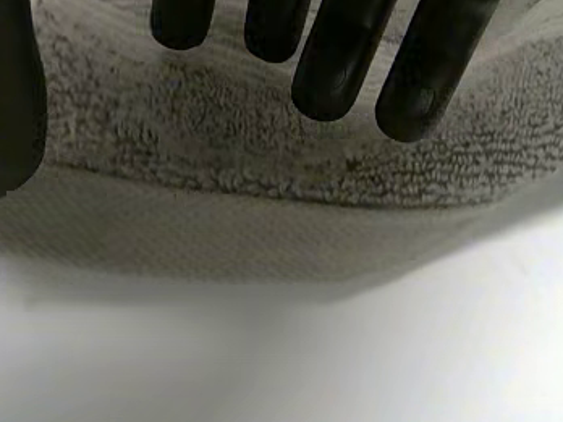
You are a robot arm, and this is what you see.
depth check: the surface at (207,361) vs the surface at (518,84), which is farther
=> The surface at (518,84)
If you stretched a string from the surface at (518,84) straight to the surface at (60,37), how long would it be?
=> Around 0.136 m
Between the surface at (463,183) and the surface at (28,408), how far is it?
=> Around 0.124 m
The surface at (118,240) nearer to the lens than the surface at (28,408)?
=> No
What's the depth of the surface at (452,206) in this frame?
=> Around 0.180 m
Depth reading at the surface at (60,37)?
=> Around 0.154 m
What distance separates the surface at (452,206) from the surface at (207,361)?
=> Around 0.083 m
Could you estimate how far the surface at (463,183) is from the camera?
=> Around 0.181 m
